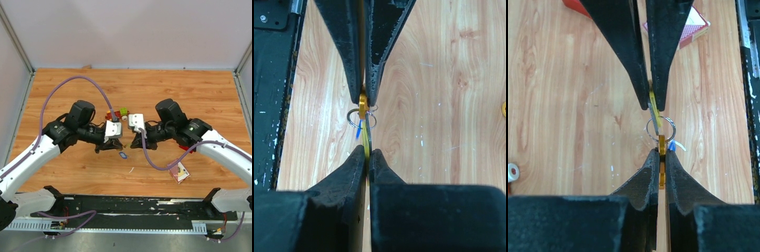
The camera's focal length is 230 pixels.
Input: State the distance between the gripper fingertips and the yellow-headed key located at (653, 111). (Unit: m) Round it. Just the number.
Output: 0.03
